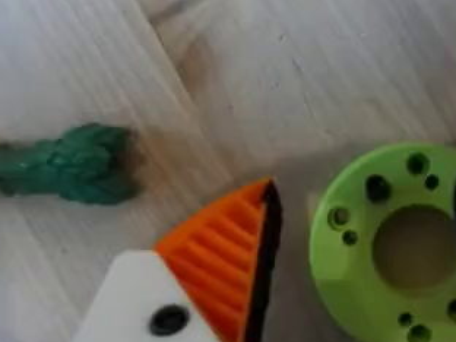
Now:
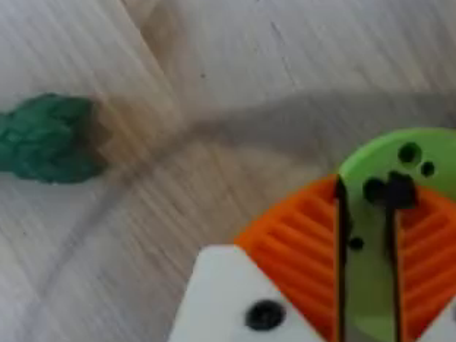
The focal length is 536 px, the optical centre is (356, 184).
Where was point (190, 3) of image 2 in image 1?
[220, 43]
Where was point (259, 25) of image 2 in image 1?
[282, 62]
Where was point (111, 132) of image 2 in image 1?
[146, 158]
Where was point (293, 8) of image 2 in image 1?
[312, 46]
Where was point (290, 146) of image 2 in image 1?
[307, 173]
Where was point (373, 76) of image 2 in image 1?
[386, 108]
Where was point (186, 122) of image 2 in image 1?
[213, 149]
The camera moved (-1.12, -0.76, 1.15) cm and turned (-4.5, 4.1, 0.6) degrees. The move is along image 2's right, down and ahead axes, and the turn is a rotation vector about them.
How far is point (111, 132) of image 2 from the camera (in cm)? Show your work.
Same point in image 1: (146, 158)
Lens distortion: small
Without the rotation = (146, 158) rotated by (4.5, -4.1, -0.6) degrees = (98, 117)
Disparity in y = 117 - 132 = -15 px
Pixels from centre = 117 - 184 = -67 px
Depth = (focal length × move down - pixels from centre × move ahead) / disparity = (536 × (-0.76) - (-67) × 1.15) / (-15) = (-407.36 - (-77.05)) / (-15) = -330.31 / (-15) = 22.0 cm
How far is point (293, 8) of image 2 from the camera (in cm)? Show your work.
Same point in image 1: (312, 46)
Lens distortion: small
Without the rotation = (312, 46) rotated by (4.5, -4.1, -0.6) degrees = (270, -1)
Disparity in x = 270 - 293 = -23 px
Pixels from centre = 270 - 356 = -86 px
Depth = (focal length × move right - pixels from centre × move ahead) / disparity = (536 × (-1.12) - (-86) × 1.15) / (-23) = (-600.32 - (-98.9)) / (-23) = -501.42 / (-23) = 21.8 cm
